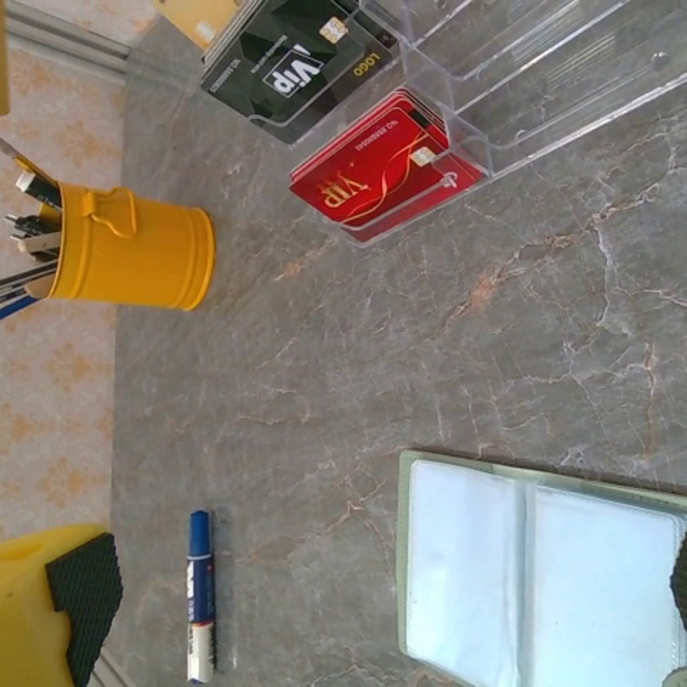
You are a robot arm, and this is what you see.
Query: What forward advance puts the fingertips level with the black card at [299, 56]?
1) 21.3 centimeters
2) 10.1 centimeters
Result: 1)
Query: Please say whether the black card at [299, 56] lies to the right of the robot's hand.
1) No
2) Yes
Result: 1)
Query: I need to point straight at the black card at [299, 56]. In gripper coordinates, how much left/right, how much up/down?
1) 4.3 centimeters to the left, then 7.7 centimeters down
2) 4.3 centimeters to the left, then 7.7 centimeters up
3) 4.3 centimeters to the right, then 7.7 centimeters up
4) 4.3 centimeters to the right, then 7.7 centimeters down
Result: 2)
